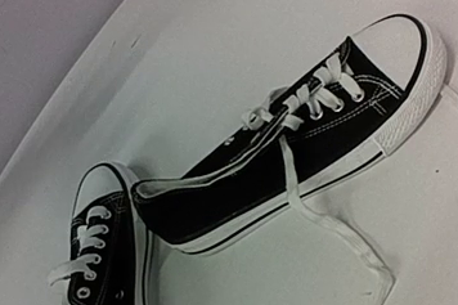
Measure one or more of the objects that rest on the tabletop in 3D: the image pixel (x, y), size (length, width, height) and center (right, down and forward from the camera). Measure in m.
black canvas sneaker: [354, 108], [0.240, 0.075, 0.060], [0.045, -0.010, 0.305] m

